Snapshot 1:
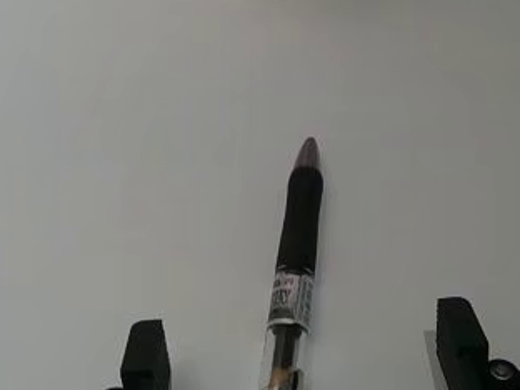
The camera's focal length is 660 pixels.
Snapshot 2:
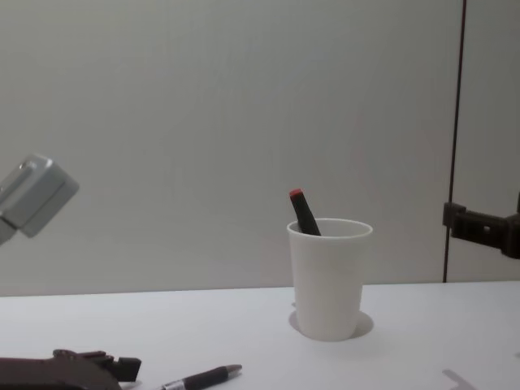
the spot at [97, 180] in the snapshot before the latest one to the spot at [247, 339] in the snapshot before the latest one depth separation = 40 millimeters
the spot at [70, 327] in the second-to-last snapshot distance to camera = 205 millimeters
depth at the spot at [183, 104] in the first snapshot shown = 263 millimeters
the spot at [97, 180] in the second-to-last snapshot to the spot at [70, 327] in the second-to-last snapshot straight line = 57 millimeters
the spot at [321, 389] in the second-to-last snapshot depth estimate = 189 millimeters
